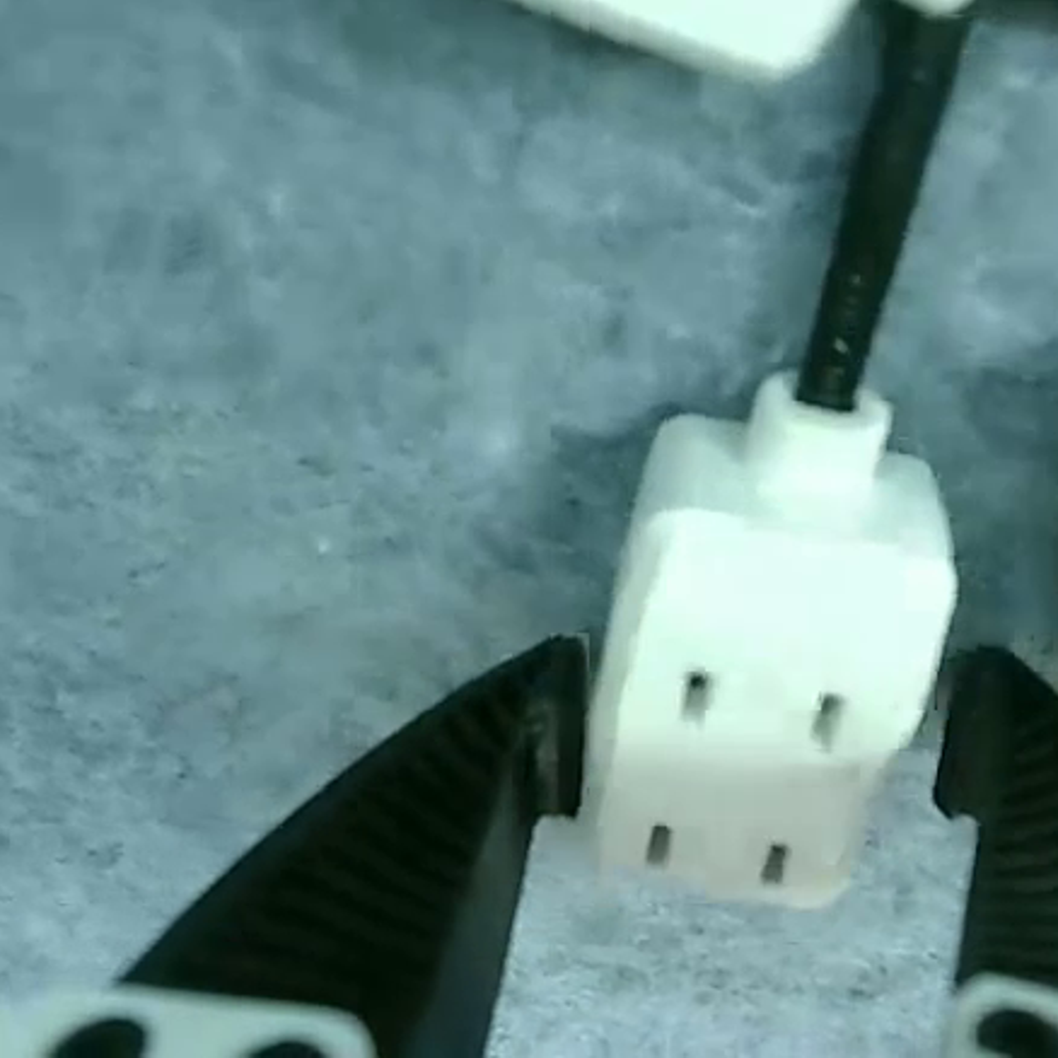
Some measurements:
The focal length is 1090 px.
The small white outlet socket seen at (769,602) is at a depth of 0.108 metres.
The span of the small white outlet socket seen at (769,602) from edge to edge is 0.034 metres.
